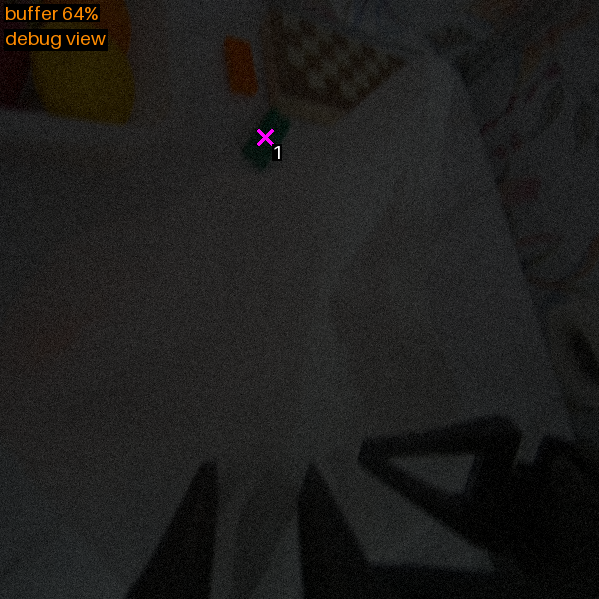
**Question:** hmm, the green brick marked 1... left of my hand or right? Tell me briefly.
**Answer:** Right, as far as I can tell.

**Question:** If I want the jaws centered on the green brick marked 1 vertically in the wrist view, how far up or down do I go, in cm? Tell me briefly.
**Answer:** Around 6.2cm up, I think.

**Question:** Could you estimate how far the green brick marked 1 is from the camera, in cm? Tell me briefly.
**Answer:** 37.9cm, roughly.

